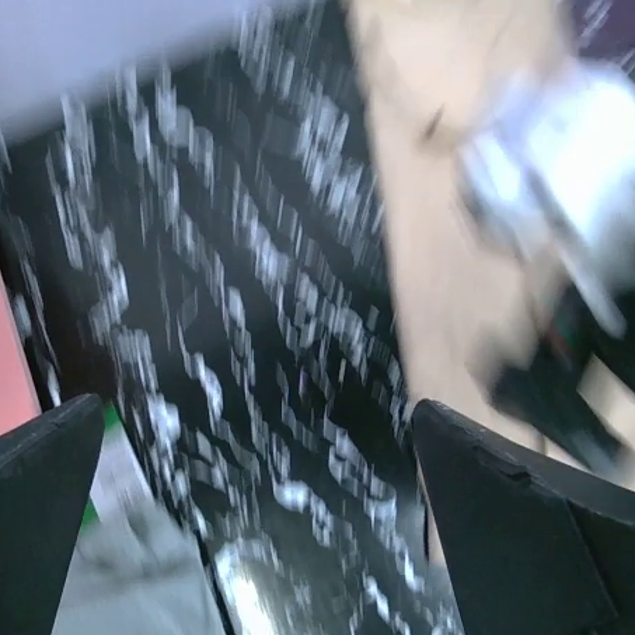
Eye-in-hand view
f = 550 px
Determine whether the cloth @ (139, 610) is within 20 centimetres of the end-effector fingertips.
a. No
b. Yes
a
